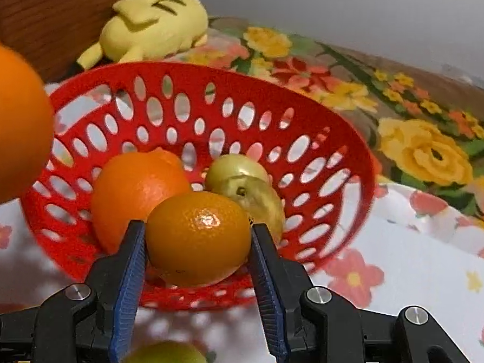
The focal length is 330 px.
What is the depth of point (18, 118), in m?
0.12
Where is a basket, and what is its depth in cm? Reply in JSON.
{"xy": [201, 113], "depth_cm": 32.4}
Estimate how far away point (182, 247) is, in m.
0.10
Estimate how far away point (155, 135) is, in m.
0.32
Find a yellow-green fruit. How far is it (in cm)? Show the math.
Position in the image: (258, 199)
Opposite edges: (229, 178), (284, 222)
Size in the image = sqrt((284 - 229)**2 + (222 - 178)**2) = 70 px
Physical size ~ 4.9 cm
Distance = focal length * physical size / size in the image = 330 * 4.9 / 70 = 23.1 cm
